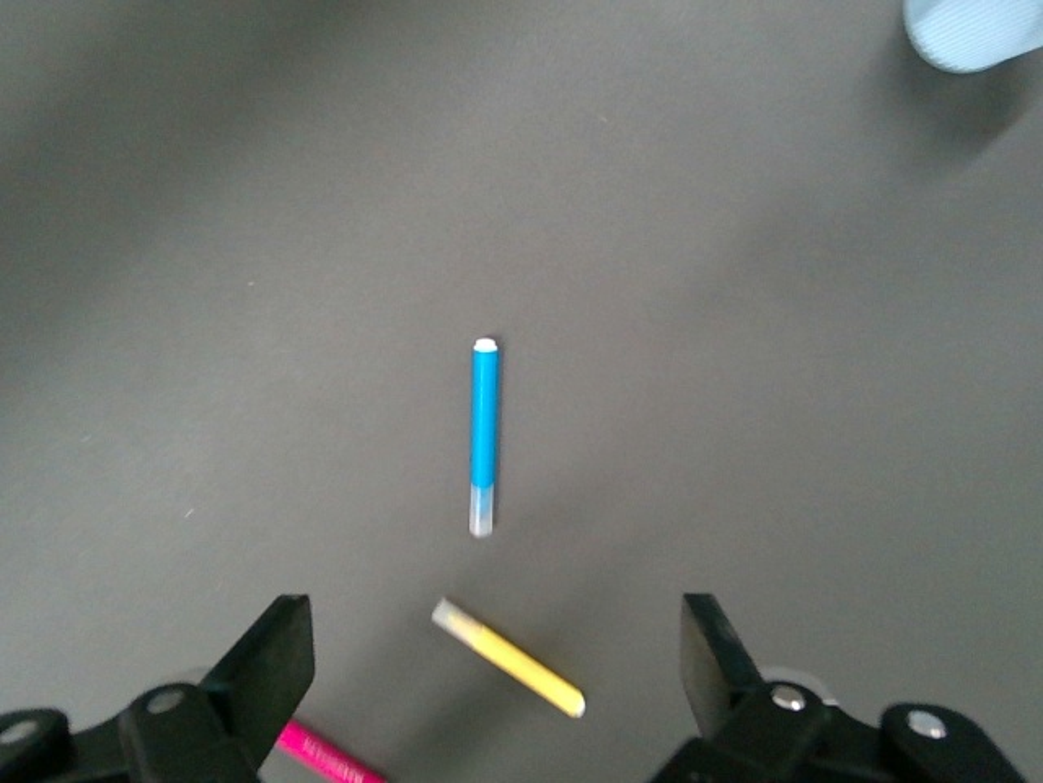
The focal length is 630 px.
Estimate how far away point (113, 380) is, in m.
0.409
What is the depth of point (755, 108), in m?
0.379
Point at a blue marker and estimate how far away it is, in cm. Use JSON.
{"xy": [486, 354], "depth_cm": 39.8}
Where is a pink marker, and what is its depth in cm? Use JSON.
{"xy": [299, 741], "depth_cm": 46.2}
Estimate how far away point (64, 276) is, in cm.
39.4
